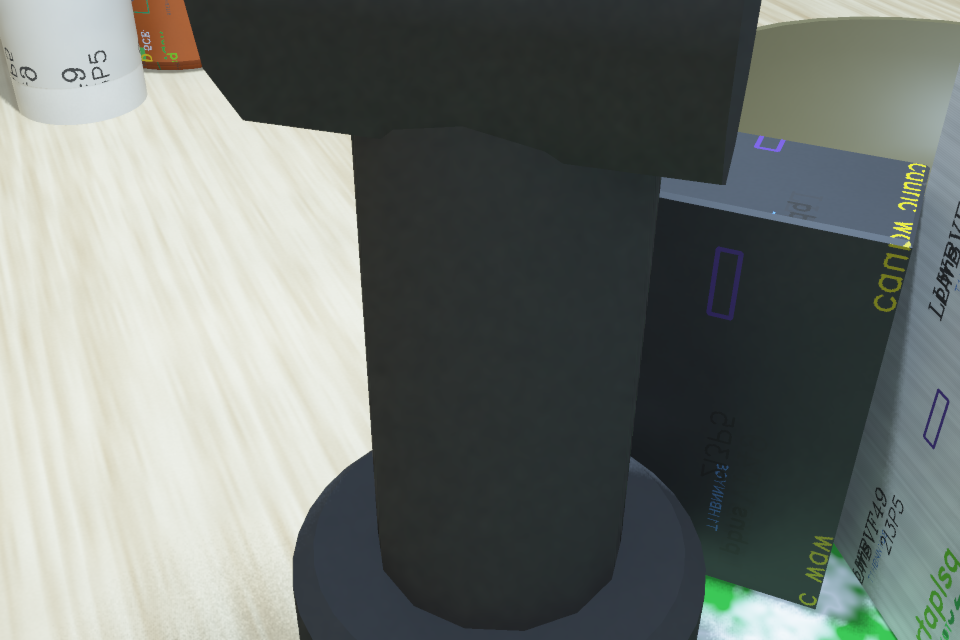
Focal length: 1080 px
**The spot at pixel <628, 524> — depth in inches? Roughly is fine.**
It's 8 inches away.

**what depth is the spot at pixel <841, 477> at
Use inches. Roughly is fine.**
The camera is 8 inches from the spot at pixel <841, 477>.

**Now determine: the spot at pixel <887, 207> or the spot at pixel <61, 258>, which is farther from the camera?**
the spot at pixel <61, 258>

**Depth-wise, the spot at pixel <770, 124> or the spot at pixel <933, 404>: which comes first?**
The spot at pixel <933, 404> is in front.

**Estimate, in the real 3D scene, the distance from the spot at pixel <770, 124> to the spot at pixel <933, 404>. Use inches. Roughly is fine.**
Looks like 8 inches.

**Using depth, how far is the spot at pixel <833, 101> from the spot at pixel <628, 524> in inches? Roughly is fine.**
Around 10 inches.

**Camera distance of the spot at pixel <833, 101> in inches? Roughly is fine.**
I'd estimate 15 inches.

